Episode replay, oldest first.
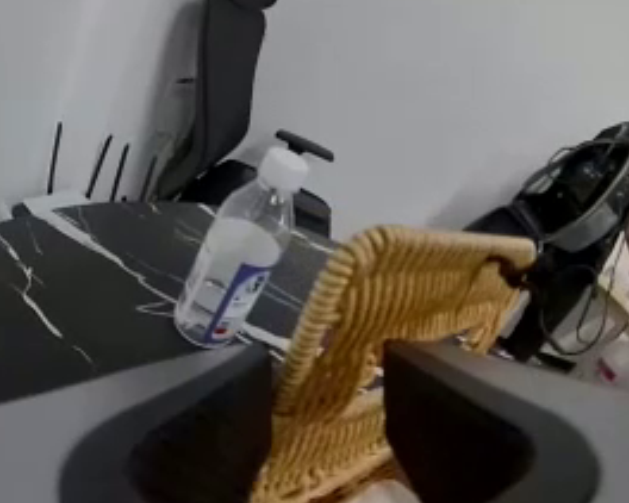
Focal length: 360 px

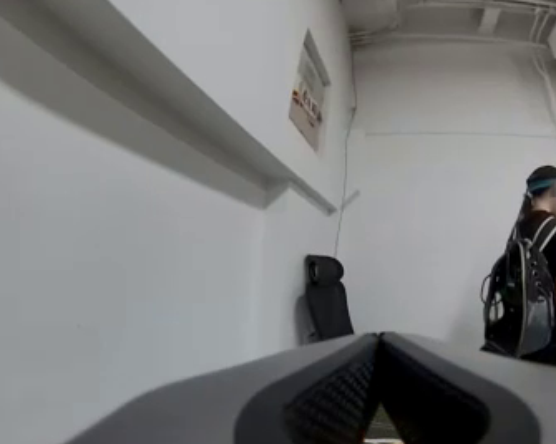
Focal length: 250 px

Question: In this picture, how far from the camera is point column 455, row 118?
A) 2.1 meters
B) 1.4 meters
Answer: B) 1.4 meters

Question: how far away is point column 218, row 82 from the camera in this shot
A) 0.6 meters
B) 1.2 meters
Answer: A) 0.6 meters

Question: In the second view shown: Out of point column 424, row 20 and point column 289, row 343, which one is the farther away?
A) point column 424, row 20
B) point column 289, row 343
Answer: A) point column 424, row 20

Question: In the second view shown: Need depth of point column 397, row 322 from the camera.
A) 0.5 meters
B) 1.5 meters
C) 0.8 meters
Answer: B) 1.5 meters

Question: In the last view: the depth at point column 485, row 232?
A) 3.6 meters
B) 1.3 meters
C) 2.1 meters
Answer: B) 1.3 meters

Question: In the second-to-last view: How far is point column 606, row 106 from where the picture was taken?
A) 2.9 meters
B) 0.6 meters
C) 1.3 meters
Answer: C) 1.3 meters

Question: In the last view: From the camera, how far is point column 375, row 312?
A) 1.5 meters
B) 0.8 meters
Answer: A) 1.5 meters

